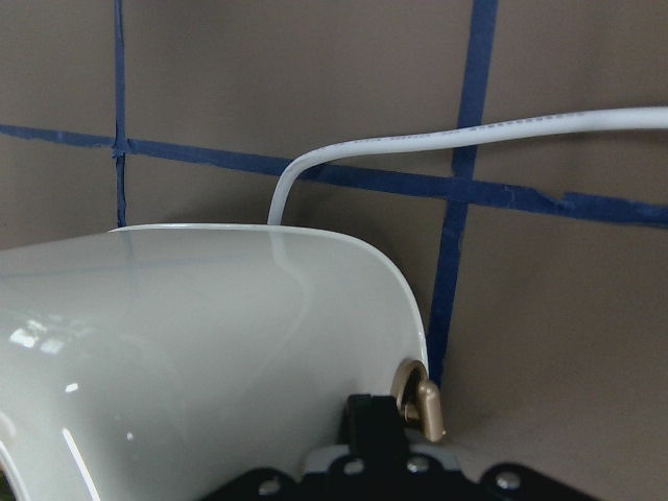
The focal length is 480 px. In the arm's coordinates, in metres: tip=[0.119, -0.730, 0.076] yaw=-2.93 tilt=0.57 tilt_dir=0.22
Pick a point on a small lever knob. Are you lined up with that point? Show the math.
Small lever knob: at (422, 403)
Where the gripper would land: (422, 384)
Gap right in the image ≈ 0.002 m
Gap up in the image ≈ -0.006 m
Image right, in the arm's axes = (cos(yaw), sin(yaw)) = (cos(-2.93), sin(-2.93)) = (-0.978, -0.210)
Image up, in the arm's axes = (-sin(yaw), cos(yaw)) = (0.210, -0.978)
Move = gap right × image right + gap up × image up = 0.002 × (-0.978, -0.210) + (-0.006) × (0.210, -0.978) = (-0.003, 0.005) m
Goal = tip + move = (0.119, -0.730) + (-0.003, 0.005) = (0.116, -0.725) m
Length of the move = √((-0.003)² + 0.005²) = 0.006 m
Lined up (within 0.02 m)? 0.006 < 0.02, so yes
